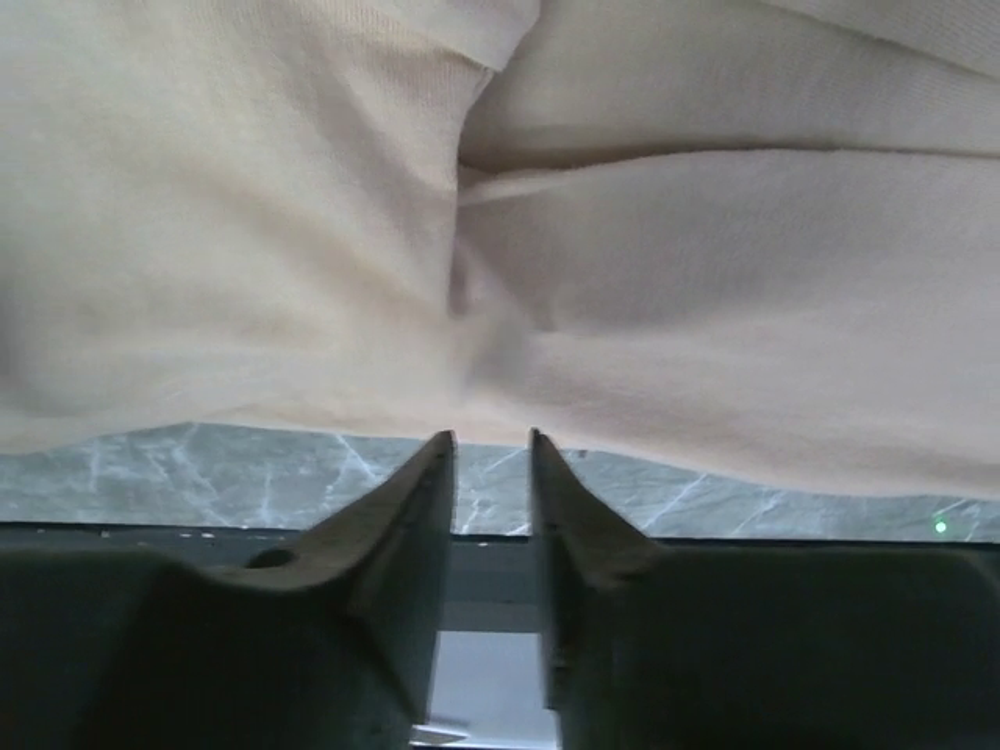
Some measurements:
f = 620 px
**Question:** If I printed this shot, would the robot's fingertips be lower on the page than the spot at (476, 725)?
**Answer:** No.

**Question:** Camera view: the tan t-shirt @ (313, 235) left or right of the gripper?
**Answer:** Confirmed: left.

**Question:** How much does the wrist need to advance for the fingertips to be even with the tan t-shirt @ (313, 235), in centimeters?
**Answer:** 4.0 cm along the approach axis.

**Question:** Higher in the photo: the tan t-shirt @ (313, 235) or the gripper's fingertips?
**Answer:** In the photo, the tan t-shirt @ (313, 235) appears higher than the gripper's fingertips.

